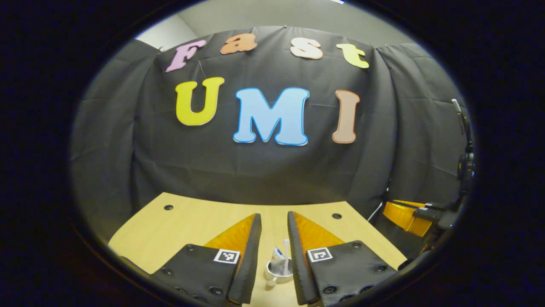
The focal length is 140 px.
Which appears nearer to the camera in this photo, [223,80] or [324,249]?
[324,249]

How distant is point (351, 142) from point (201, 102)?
797 millimetres

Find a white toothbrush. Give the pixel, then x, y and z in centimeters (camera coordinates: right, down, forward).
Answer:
[286, 251], at (4.4, 34.7, 32.1)

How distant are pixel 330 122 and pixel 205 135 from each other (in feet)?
1.963

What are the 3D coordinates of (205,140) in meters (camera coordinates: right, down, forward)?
(-0.316, -0.078, 0.583)

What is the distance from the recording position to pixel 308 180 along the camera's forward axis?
65.0cm

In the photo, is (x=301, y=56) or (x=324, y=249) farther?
(x=301, y=56)

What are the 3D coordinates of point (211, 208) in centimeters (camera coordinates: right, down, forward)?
(-28.8, 28.7, 54.9)

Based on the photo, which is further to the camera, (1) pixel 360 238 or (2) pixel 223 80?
(2) pixel 223 80

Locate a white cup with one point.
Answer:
(279,269)

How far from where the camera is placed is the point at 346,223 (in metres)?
0.471

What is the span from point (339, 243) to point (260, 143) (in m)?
0.559

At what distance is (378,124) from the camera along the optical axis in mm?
613

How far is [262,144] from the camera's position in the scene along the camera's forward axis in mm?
604

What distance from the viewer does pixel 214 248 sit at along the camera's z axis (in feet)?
0.200

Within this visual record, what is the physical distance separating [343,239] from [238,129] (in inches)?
27.03

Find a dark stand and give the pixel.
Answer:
(466,164)

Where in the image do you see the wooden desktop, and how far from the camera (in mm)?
(192, 230), 360 mm

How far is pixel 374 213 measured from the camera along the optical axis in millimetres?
766

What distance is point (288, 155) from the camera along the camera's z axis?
0.622 metres

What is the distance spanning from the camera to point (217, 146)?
23.30 inches
